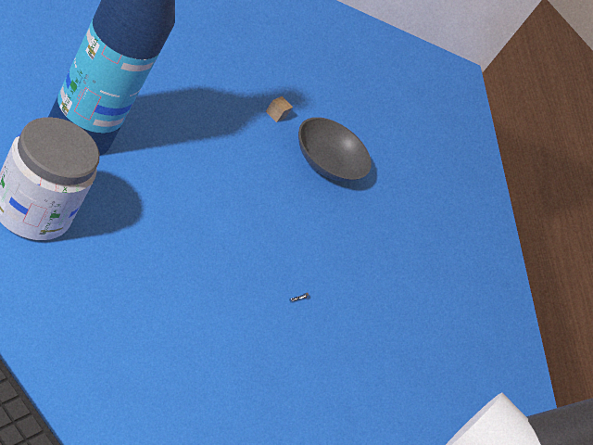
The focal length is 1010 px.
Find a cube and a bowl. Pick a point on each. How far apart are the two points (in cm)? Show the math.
Cube: at (279, 108), depth ≈ 132.2 cm
Bowl: at (334, 149), depth ≈ 134.8 cm
Difference in the image plane ≈ 8.9 cm
Depth difference = 134.8 − 132.2 = 2.6 cm
Straight-line distance = √(difference in the image plane² + depth difference²) = √(8.9² + 2.6²) = 9.3 cm
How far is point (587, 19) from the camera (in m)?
3.923
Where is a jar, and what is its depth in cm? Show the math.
Position in the image: (46, 178)
Edge pixels: (17, 234), (72, 123)
Apparent span = √((72 − 17)² + (234 − 123)²) = 124 px
Actual span ≈ 12.1 cm
Distance from the camera = focal length × actual span ÷ apparent span = 1010 × 12.1 ÷ 124 = 98.6 cm
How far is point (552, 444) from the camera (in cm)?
65.2
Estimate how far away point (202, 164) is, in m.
1.207
